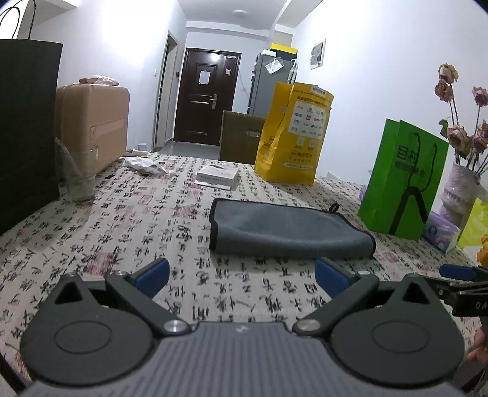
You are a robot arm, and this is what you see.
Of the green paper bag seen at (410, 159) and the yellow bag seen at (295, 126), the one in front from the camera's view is the green paper bag.
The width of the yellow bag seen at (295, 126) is 8 in.
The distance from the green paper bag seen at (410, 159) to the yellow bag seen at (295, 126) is 13 in.
